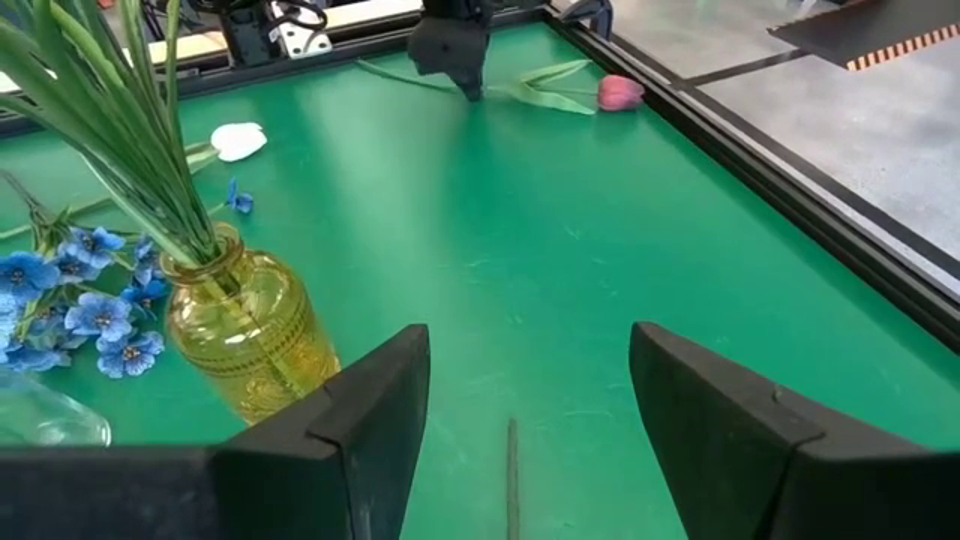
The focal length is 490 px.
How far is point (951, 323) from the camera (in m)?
0.299
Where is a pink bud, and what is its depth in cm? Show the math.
Location: (621, 90)
Endpoints: (597, 93), (642, 93)
Size in the image = 642 - 597 = 45 px
Real size ≈ 4.5 cm
Depth = focal length × real size / size in the image = 490 × 4.5 / 45 = 49.0 cm
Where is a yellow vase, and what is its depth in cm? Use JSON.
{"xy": [245, 330], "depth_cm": 21.9}
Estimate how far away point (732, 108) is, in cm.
202.3
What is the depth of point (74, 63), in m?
0.145
